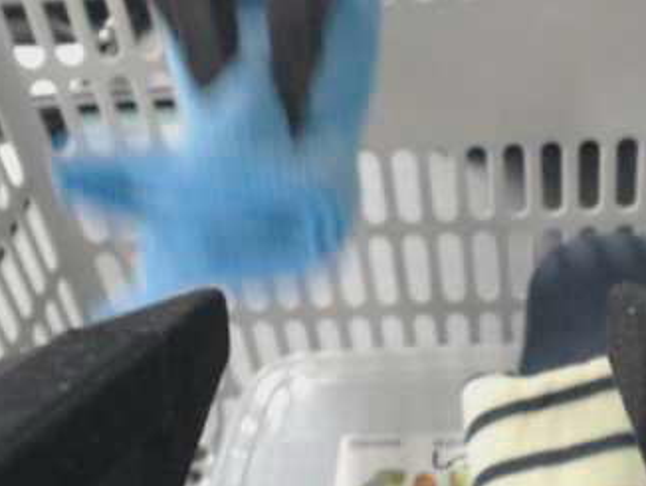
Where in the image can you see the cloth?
[232,193]

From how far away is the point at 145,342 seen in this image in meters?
0.127

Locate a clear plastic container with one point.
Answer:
(363, 471)

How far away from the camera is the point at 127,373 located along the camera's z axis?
120 mm

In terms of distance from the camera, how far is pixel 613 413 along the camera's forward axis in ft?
1.289

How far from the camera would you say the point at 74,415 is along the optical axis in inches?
4.22

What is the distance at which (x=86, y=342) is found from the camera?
0.414ft

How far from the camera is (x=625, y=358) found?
0.146 m
